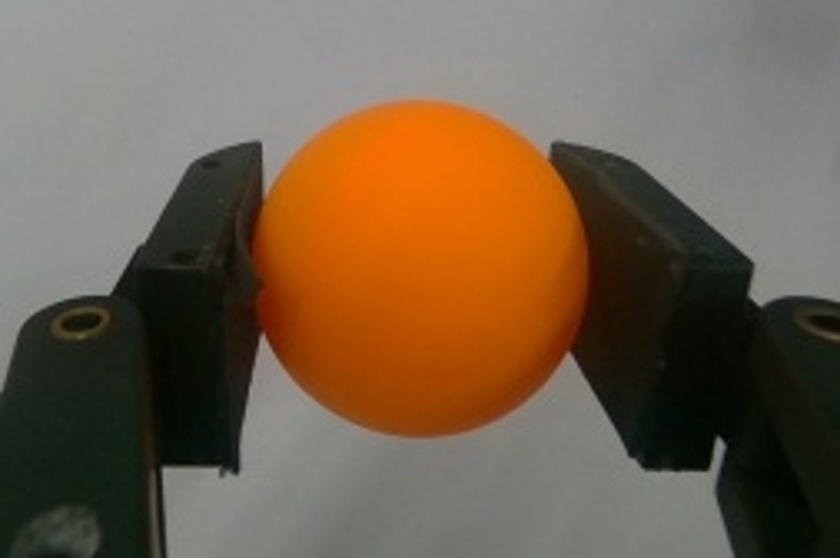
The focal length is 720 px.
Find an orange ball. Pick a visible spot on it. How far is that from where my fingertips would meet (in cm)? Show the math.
Where the fingertips would meet: at (396, 205), depth ≈ 11.2 cm
Orange ball: at (416, 234), depth ≈ 8.2 cm
Forward = object depth - fingertip depth = 8.2 - 11.2 = -3.0 cm
Right of the fingertips ≈ 0.0 cm
Down from the fingertips ≈ 0.3 cm
Straight-line distance = sqrt(forward^2 + right^2 + down^2) = sqrt((-3.0)^2 + 0.0^2 + 0.3^2) = 3.0 cm
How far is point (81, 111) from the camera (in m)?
0.206
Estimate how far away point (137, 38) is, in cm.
22.2
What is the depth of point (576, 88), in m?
0.224
